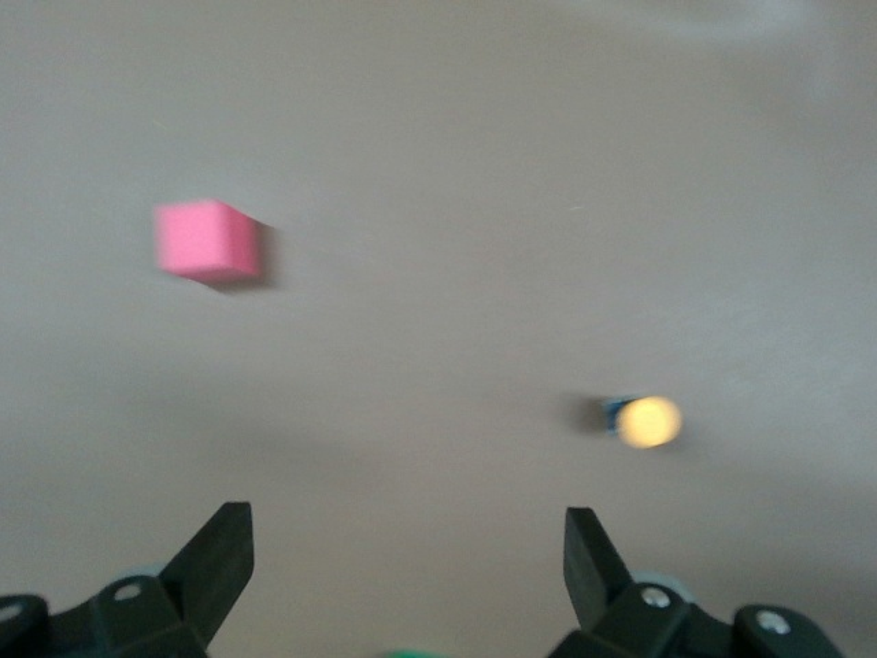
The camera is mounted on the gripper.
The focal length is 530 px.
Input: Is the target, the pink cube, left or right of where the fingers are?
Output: Left.
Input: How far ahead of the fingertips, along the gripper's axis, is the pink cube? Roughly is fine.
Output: Approx. 32 cm.
